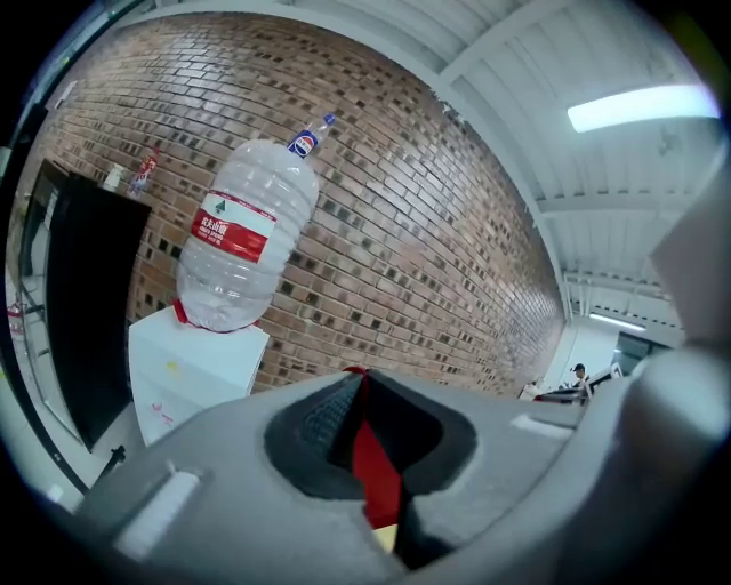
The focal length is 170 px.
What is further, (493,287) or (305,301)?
(493,287)

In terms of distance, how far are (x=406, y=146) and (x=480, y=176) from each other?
59.6 cm

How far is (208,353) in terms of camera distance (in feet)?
0.935

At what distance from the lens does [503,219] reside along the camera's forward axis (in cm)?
104.0

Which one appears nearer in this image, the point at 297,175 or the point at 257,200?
the point at 257,200

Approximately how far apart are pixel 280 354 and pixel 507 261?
162.7cm

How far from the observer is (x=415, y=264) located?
32.23 inches

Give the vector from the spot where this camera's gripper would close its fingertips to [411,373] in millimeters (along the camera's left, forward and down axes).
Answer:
(-264, 825, 439)

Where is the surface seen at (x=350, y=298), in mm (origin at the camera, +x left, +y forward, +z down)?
(65, 735, 42)

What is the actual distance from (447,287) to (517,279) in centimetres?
94.1

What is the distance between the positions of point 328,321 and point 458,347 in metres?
0.891

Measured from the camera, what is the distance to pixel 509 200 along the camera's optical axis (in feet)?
3.460

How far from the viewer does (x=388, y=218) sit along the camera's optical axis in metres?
0.735

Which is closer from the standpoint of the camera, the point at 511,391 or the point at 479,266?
the point at 479,266

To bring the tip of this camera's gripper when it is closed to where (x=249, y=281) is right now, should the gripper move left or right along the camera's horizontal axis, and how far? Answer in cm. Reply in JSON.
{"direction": "left", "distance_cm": 26.2}

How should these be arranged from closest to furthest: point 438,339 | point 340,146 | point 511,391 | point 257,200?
1. point 257,200
2. point 340,146
3. point 438,339
4. point 511,391

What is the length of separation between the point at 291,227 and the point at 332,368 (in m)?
0.646

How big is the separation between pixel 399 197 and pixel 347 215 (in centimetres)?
26.7

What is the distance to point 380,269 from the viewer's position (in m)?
0.761

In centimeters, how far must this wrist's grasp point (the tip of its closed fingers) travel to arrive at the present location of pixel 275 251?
35.3

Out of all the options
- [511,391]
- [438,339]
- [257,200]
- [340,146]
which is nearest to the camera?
[257,200]

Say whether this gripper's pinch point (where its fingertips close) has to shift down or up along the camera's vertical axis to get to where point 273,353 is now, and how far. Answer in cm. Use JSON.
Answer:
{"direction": "down", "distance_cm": 22.1}

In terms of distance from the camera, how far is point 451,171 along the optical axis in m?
0.816

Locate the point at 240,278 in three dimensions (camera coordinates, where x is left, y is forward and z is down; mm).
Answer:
(263, 319, -23)

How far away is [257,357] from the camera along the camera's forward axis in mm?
405

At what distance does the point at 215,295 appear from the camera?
30.2cm

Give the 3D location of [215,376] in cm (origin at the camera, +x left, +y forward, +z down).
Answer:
(31.3, 27.1, 18.3)
